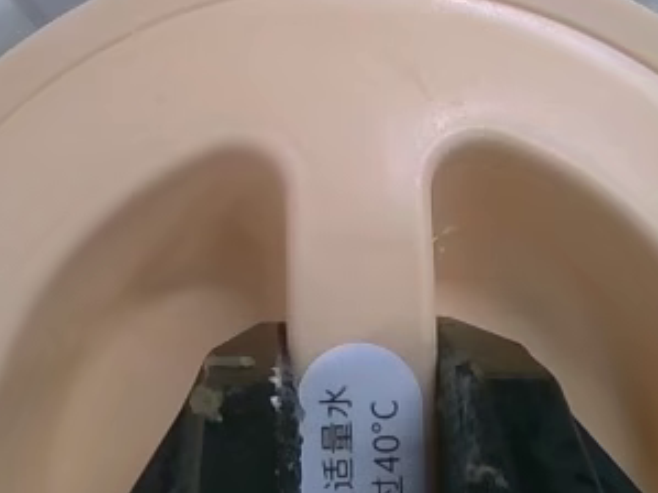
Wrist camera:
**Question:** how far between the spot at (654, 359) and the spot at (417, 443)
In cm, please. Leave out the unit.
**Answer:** 3.7

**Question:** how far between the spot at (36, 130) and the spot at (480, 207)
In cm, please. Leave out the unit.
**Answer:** 5.4

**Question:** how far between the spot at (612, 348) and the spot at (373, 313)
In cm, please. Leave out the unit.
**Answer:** 3.8

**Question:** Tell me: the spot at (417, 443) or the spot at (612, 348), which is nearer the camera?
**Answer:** spot at (417, 443)

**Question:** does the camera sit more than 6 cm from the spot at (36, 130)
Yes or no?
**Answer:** Yes.

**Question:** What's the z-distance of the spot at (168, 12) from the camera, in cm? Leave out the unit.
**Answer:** 10.5

